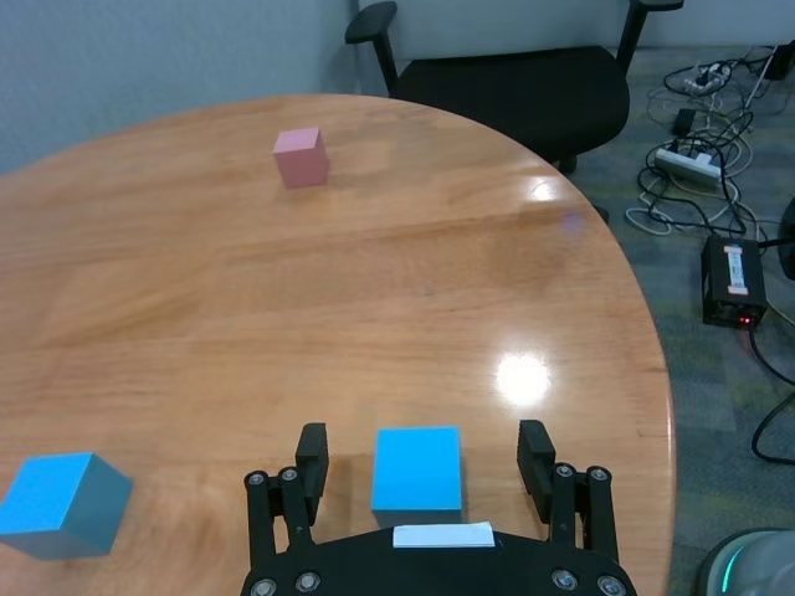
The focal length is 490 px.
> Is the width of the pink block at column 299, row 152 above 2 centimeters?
Yes.
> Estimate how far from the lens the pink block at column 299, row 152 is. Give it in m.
~0.34 meters.
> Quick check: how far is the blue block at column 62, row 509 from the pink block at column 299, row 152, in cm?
~25 centimeters.
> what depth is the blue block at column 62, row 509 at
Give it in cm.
~18 centimeters.
